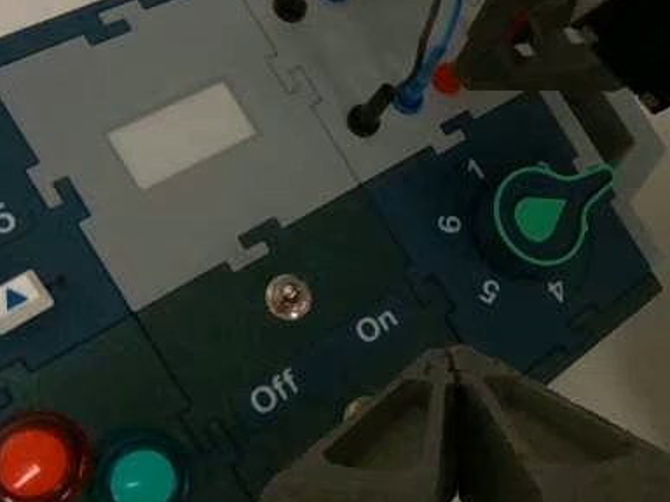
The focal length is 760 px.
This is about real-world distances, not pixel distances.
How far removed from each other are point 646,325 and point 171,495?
297mm

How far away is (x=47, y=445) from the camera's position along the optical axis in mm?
249

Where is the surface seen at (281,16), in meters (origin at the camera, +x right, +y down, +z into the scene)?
(-0.021, -0.096, 0.312)

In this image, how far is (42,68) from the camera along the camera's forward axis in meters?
0.283

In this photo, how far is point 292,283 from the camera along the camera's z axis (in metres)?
0.288

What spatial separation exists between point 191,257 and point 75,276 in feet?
0.129

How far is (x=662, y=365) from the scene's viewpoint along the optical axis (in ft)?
1.401

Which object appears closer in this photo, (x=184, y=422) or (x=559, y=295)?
(x=184, y=422)

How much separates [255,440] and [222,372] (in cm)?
2.7

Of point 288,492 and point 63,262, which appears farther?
point 63,262

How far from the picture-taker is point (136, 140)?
11.26 inches

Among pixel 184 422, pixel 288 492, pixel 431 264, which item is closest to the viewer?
pixel 288 492

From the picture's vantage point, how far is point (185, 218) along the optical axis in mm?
284

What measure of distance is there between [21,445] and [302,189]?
0.132 metres

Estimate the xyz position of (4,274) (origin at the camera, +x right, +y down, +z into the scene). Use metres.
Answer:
(-0.110, 0.008, 0.263)

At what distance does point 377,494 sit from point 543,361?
0.790 ft

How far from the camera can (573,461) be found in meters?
0.089

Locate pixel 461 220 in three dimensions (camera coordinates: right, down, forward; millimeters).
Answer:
(53, -13, 313)

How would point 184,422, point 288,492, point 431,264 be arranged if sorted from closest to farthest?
1. point 288,492
2. point 184,422
3. point 431,264

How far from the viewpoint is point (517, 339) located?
1.007ft

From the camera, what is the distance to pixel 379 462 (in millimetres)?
91

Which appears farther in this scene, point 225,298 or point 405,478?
point 225,298

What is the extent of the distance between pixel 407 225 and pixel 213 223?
0.252 feet
